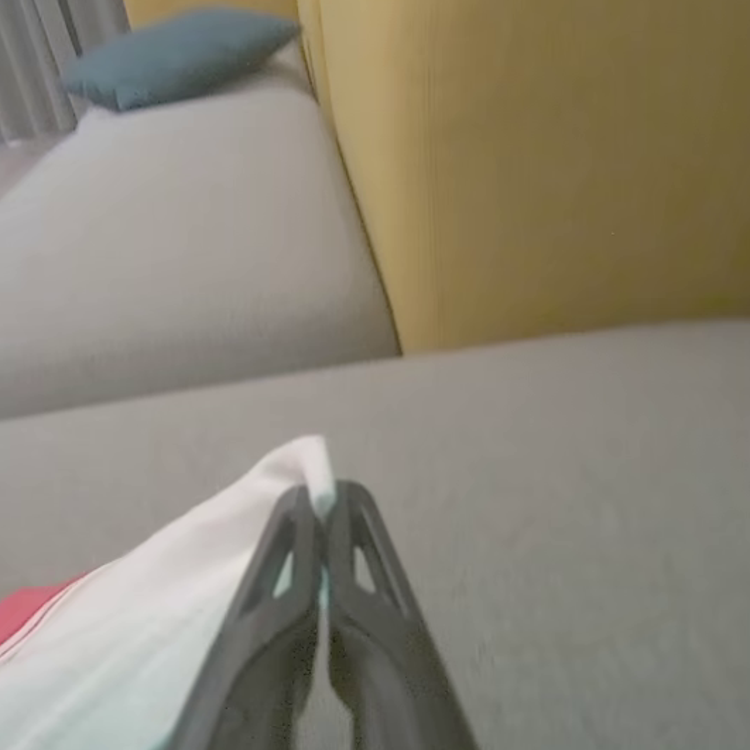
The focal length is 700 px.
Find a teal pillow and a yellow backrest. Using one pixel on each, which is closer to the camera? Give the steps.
Teal pillow: at (198, 50), depth: about 154.6 cm
Yellow backrest: at (569, 43), depth: about 44.5 cm
Comparison: 44.5 < 154.6
Closer: yellow backrest
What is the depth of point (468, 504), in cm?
33.0
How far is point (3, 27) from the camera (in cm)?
323.0
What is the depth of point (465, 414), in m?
0.397
